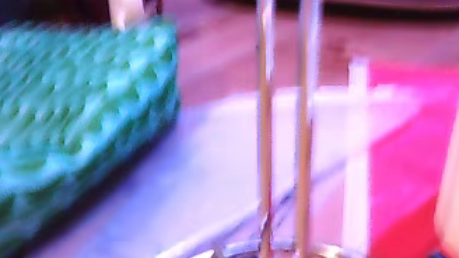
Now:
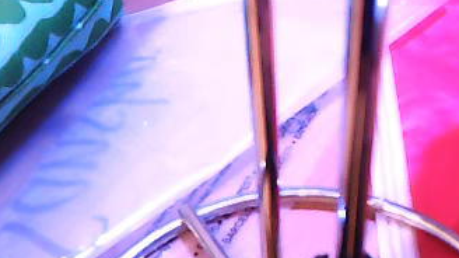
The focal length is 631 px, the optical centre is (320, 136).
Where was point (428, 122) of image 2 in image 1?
[390, 202]
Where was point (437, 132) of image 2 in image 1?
[394, 208]
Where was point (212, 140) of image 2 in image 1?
[235, 203]
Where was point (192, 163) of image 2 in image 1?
[220, 216]
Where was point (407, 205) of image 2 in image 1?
[366, 254]
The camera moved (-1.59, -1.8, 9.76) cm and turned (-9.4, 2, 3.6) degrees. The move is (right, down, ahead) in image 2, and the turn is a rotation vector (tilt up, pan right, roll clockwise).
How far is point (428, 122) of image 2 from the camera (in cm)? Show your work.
Match in image 1: (390, 202)
Lens distortion: small
Without the rotation = (390, 202) rotated by (9.4, -2, -3.6) degrees = (368, 94)
Shift in x = 368 - 428 = -60 px
Pixels from centre = 368 - 320 = 48 px
Depth = (focal length * move right - pixels from centre * move ahead) / shift = (631 * (-1.59) - 48 * 9.76) / (-60) = (-1003.29 - 468.48) / (-60) = -1471.77 / (-60) = 24.5 cm
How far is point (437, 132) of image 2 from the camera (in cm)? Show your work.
Match in image 1: (394, 208)
Lens distortion: small
Without the rotation = (394, 208) rotated by (9.4, -2, -3.6) degrees = (373, 100)
Shift in x = 373 - 437 = -64 px
Pixels from centre = 373 - 320 = 53 px
Depth = (focal length * move right - pixels from centre * move ahead) / shift = (631 * (-1.59) - 53 * 9.76) / (-64) = (-1003.29 - 517.28) / (-64) = -1520.57 / (-64) = 23.8 cm
